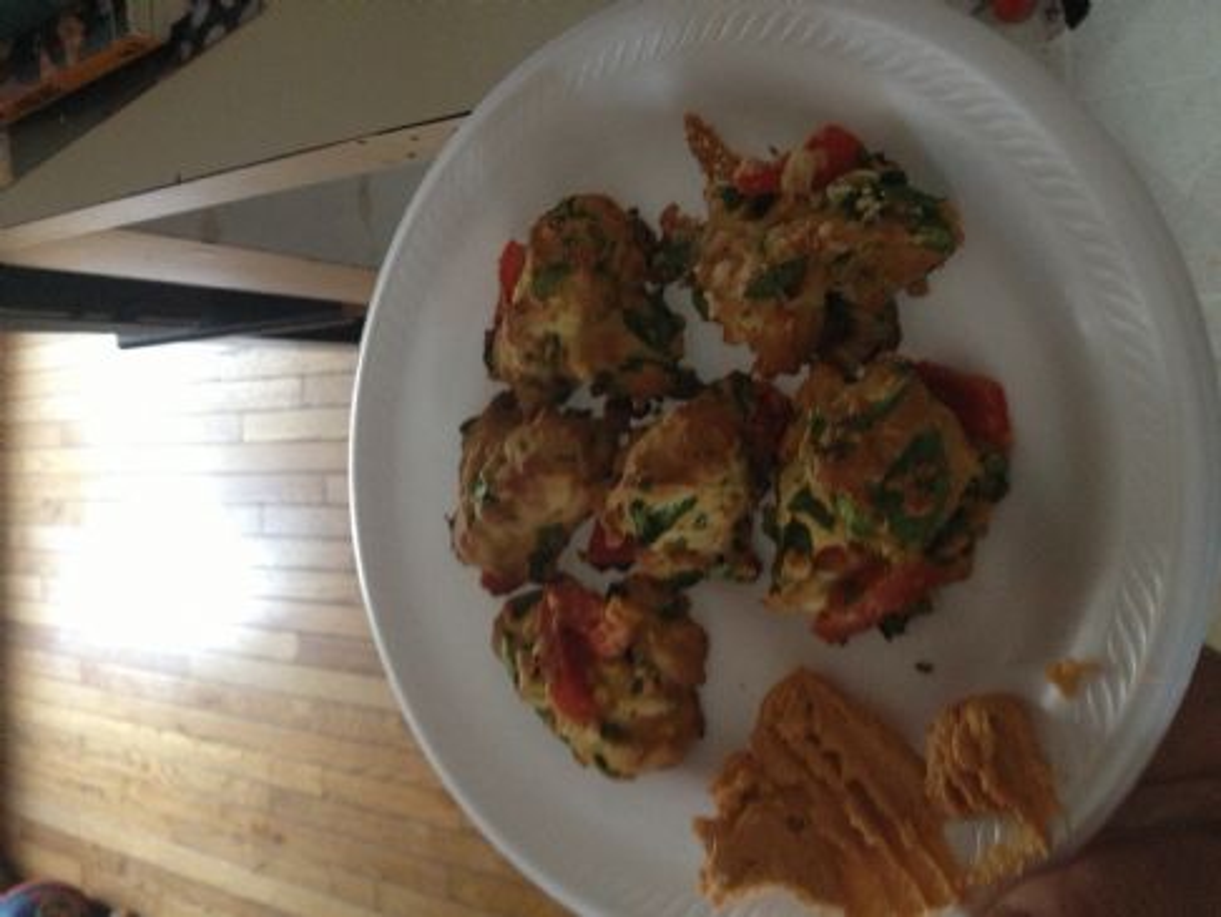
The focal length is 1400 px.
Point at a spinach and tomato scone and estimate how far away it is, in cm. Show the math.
Pixel: (805, 247)
Opposite edges: (664, 237), (948, 257)
Span in the image = √((948 − 664)² + (257 − 237)²) = 285 px
Real span ≈ 7.2 cm
Distance from the camera = focal length × real span / span in the image = 1400 × 7.2 / 285 = 35.4 cm
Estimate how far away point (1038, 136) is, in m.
0.325
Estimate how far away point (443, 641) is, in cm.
40.3
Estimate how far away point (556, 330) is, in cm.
37.8
